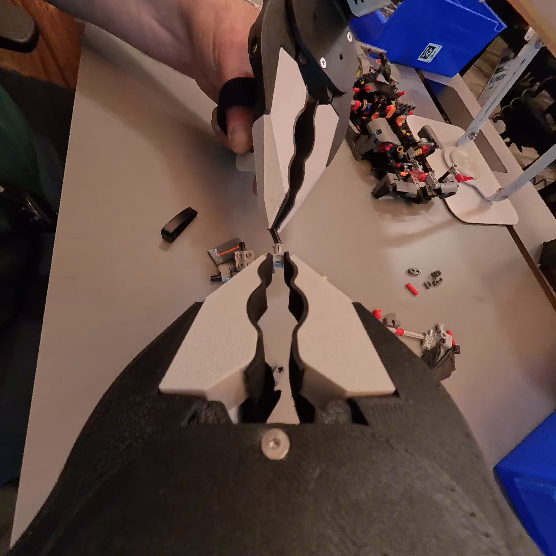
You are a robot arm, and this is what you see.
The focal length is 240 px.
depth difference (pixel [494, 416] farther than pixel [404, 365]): 0.170 m
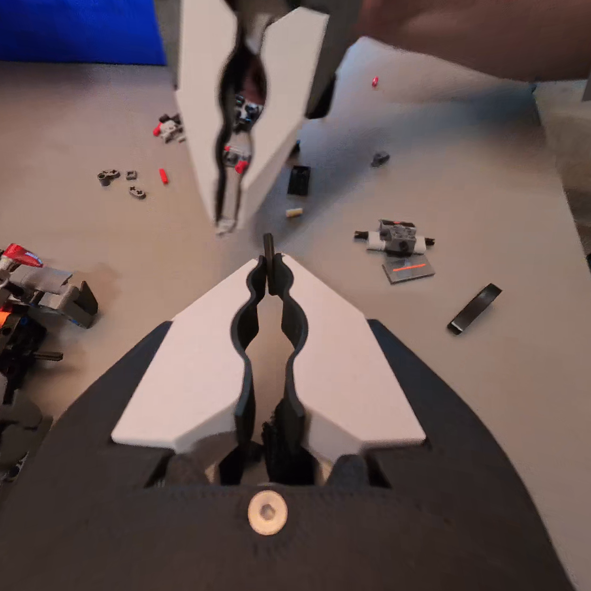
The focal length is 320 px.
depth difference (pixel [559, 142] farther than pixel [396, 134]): 1.243 m
